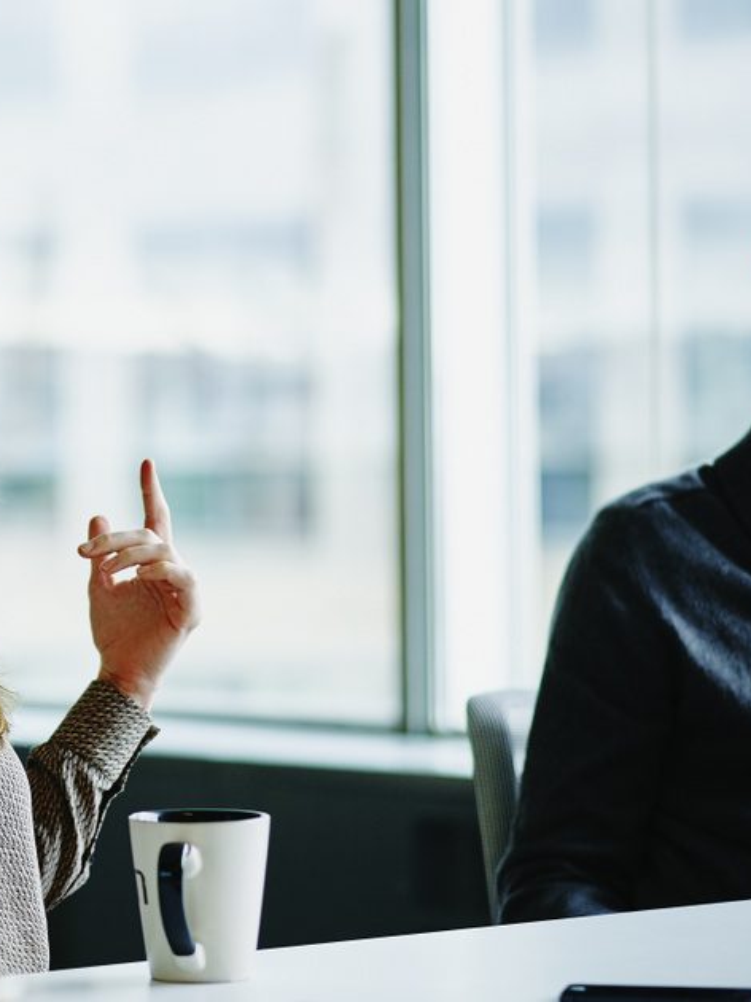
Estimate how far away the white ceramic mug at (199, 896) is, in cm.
245.6
